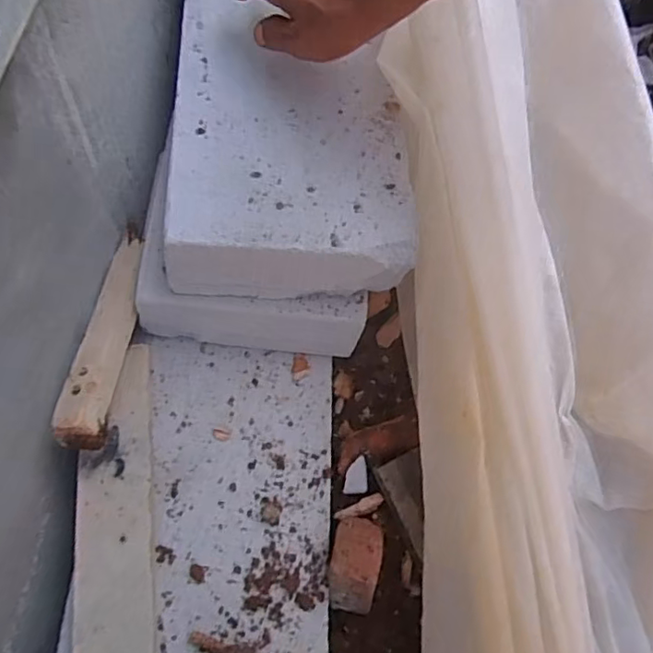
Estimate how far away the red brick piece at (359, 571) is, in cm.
48.7
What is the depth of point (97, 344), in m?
0.49
